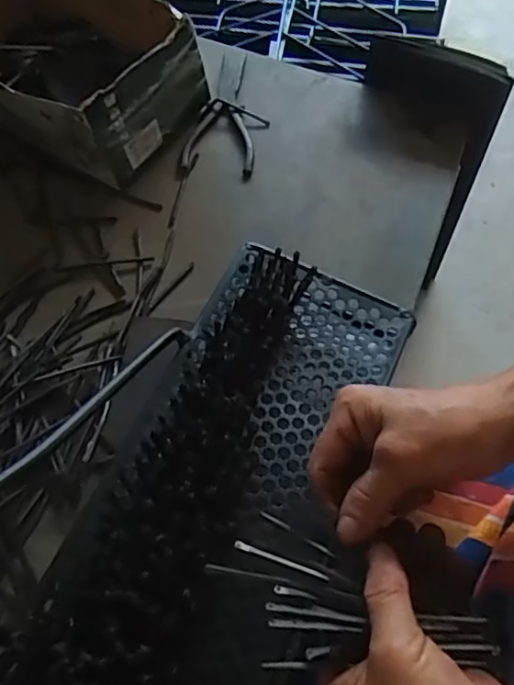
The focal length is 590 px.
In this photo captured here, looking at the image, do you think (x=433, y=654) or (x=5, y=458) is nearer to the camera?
(x=433, y=654)

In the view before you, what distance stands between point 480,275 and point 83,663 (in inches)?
43.86

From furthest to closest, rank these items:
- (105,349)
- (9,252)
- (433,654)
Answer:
(9,252) > (105,349) > (433,654)

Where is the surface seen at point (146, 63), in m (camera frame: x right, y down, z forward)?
(-0.105, -0.265, 0.540)

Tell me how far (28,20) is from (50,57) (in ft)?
0.189

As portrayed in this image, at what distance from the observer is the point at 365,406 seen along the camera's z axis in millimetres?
330

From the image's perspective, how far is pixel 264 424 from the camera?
1.335 feet

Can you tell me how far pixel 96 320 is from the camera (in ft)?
1.793

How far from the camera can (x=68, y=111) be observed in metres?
0.523

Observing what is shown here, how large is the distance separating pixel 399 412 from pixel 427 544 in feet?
0.536

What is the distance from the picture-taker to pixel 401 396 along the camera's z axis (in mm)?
328

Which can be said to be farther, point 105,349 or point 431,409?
point 105,349

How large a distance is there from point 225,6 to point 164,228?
111.0 centimetres

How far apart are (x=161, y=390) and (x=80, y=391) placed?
123 mm

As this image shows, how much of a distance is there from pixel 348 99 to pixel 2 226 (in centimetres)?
41.4

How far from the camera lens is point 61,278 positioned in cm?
56.8

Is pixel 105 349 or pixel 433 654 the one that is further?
pixel 105 349

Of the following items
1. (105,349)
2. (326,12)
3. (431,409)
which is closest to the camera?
(431,409)

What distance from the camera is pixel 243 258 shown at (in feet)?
1.536

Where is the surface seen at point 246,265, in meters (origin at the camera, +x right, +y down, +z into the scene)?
(-0.009, -0.062, 0.466)

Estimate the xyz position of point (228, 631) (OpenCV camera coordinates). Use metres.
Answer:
(-0.017, 0.167, 0.352)

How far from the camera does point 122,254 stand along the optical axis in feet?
1.889

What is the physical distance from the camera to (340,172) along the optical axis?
2.037ft
